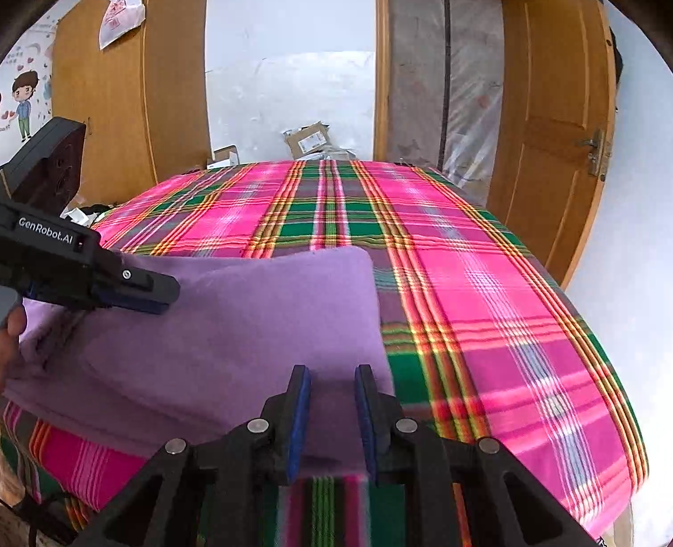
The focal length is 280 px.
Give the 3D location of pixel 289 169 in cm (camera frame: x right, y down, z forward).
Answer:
(-10.6, -23.8, 59.0)

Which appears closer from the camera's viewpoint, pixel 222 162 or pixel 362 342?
pixel 362 342

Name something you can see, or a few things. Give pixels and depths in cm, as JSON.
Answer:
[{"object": "garment", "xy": [245, 327], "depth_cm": 15.9}, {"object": "plaid cloth", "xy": [491, 300], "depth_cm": 19.6}]

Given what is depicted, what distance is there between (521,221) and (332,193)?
49.31 inches

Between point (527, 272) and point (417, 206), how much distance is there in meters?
0.187

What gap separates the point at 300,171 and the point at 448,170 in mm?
1408

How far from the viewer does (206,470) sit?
0.181 feet

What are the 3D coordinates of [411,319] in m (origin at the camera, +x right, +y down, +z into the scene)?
(0.051, 0.031, 0.179)

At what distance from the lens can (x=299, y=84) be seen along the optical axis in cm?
118.4

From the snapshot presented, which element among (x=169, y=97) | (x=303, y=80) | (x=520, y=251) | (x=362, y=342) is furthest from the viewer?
(x=303, y=80)

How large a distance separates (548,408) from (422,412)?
8.4 cm

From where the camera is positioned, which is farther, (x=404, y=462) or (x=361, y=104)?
(x=361, y=104)

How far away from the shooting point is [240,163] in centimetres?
144.3

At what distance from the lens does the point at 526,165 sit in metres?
1.103

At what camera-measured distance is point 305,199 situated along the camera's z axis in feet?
1.293

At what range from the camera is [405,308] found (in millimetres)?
189

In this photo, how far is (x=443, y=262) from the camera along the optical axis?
0.242m

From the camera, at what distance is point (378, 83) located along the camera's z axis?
3.752ft
